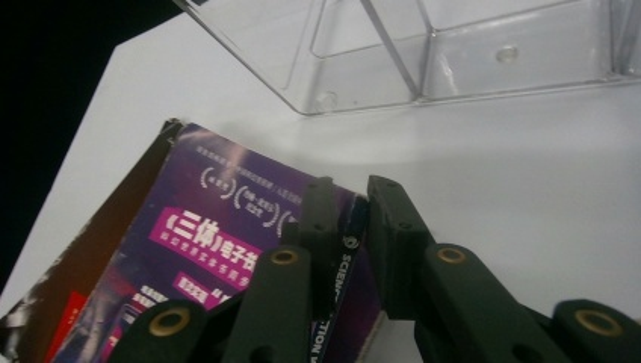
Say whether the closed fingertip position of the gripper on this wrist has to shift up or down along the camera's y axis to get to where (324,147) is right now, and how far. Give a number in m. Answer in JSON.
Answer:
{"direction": "up", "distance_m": 0.028}

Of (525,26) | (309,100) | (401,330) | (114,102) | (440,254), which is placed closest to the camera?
(440,254)

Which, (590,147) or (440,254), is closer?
(440,254)

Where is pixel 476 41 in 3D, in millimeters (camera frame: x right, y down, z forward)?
(81, -73, 170)

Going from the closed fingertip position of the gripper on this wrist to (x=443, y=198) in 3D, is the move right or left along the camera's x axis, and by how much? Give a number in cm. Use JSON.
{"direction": "right", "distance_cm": 4.7}

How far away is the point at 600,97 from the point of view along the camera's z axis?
132 millimetres

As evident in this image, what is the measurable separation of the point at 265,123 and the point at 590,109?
18.4cm

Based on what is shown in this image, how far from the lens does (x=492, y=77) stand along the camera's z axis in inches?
6.21

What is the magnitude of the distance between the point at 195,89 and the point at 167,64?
0.095 meters

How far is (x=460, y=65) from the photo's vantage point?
0.169m

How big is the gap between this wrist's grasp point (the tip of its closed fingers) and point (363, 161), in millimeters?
73

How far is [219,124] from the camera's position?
26.9 cm

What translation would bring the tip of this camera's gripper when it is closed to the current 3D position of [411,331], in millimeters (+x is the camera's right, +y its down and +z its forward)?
(29, 55, 23)

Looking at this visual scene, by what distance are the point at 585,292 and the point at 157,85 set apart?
397 mm

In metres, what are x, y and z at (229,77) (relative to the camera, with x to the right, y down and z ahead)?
(-0.081, -0.092, 0.290)

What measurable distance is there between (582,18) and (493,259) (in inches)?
4.55

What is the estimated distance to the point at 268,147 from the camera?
0.745ft

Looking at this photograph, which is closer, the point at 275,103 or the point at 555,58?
the point at 555,58

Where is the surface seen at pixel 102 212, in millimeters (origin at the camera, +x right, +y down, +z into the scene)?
(-201, 28, 300)

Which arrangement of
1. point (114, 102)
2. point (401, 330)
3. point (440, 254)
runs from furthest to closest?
point (114, 102)
point (401, 330)
point (440, 254)

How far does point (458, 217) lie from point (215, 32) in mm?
142

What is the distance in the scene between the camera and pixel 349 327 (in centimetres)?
12.5

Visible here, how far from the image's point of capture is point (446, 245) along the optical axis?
74 millimetres

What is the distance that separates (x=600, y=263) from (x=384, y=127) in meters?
0.110

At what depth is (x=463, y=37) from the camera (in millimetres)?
175

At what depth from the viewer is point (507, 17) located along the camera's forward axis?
0.166m
